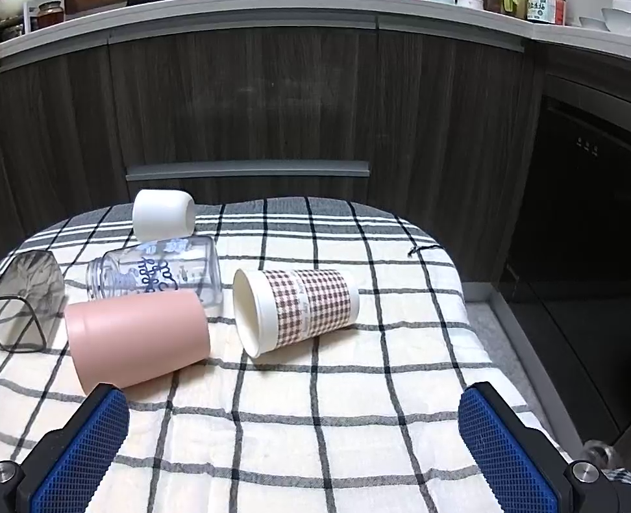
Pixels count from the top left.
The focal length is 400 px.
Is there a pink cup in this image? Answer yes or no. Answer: yes
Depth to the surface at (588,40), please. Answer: 544 millimeters
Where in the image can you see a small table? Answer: (287,508)
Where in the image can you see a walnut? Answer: walnut not visible
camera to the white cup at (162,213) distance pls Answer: 443 millimeters
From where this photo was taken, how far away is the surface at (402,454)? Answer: 245 millimeters
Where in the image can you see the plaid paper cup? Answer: (297,310)
